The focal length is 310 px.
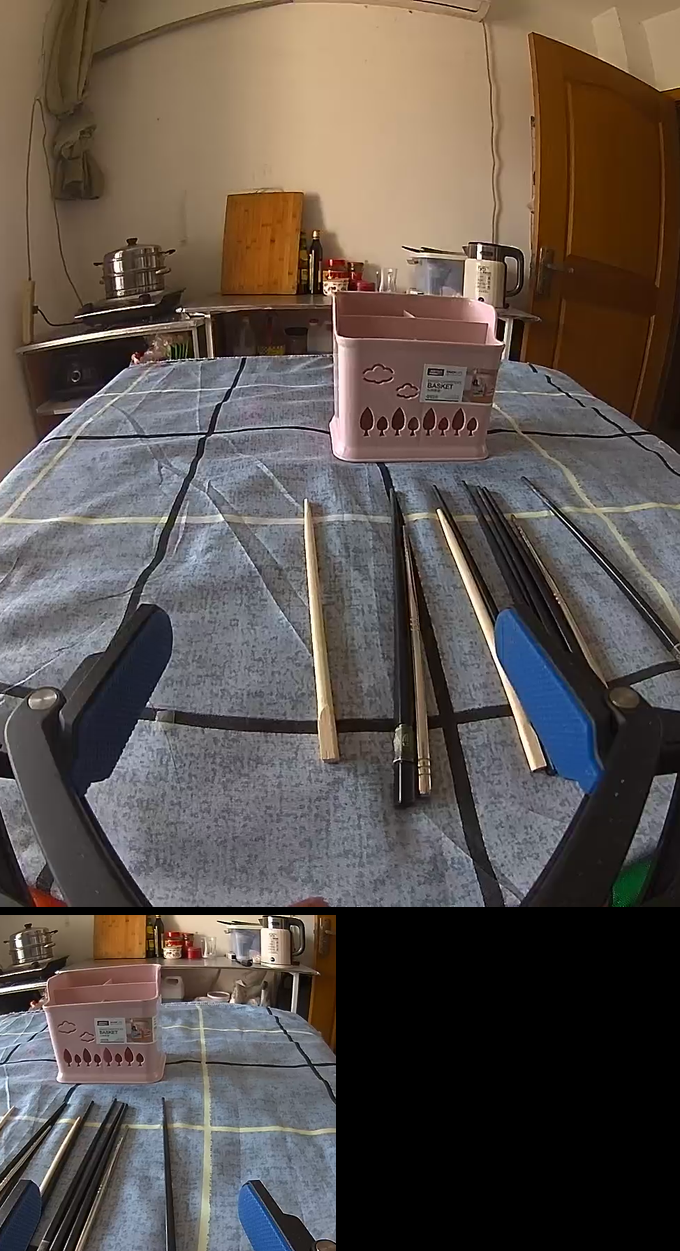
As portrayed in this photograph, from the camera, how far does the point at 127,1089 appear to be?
0.39 meters

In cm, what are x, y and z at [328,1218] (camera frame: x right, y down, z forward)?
(12.8, 10.2, 20.2)

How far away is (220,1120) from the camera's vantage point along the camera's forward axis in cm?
32.3

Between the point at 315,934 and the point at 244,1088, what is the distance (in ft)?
4.30

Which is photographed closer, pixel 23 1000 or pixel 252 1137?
pixel 252 1137

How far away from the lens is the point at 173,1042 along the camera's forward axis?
518 millimetres

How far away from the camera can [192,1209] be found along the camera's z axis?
0.23m

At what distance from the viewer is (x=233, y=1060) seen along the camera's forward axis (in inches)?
17.79

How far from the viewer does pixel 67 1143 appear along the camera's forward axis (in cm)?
29.3

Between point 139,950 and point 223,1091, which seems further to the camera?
point 139,950

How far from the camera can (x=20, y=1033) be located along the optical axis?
62.3cm

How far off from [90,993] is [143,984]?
74mm

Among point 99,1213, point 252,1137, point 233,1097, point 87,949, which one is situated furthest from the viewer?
point 87,949

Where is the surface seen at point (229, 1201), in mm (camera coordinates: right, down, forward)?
(49, 91, 227)

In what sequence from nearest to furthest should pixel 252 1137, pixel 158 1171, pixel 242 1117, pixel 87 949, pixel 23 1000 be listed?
pixel 158 1171 < pixel 252 1137 < pixel 242 1117 < pixel 23 1000 < pixel 87 949

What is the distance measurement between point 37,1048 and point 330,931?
1.40 metres

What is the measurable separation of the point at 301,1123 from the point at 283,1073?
0.12m

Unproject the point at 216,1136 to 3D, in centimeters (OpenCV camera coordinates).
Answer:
(4.7, 5.2, 29.8)

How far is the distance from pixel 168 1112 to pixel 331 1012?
142.4cm

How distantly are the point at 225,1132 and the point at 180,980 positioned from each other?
4.816 feet

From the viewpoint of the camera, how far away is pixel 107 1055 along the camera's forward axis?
397 mm

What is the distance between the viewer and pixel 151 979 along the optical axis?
0.43 meters

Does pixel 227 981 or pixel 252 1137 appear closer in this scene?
pixel 252 1137
